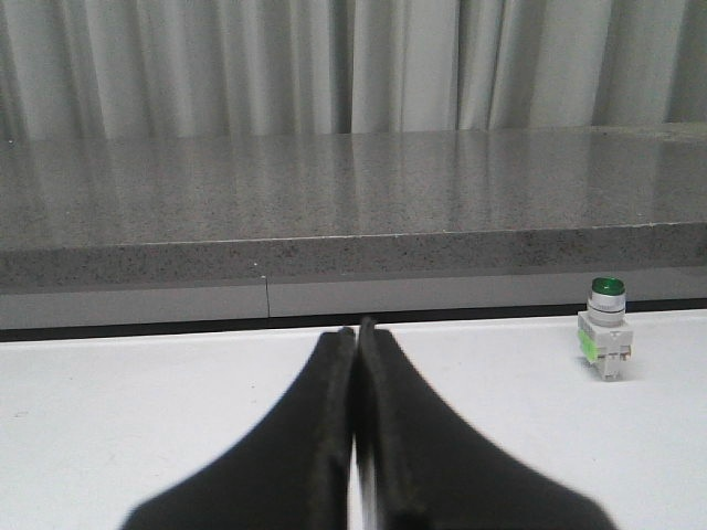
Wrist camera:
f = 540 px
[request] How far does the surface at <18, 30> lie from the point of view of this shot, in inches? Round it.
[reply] 40 inches
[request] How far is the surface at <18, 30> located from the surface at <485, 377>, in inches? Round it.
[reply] 42 inches
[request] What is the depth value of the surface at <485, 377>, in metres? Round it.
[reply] 0.46 metres
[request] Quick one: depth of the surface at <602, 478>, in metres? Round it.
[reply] 0.35 metres
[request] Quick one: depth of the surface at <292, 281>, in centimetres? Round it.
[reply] 53 centimetres
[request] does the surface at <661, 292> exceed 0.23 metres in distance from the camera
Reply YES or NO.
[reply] YES
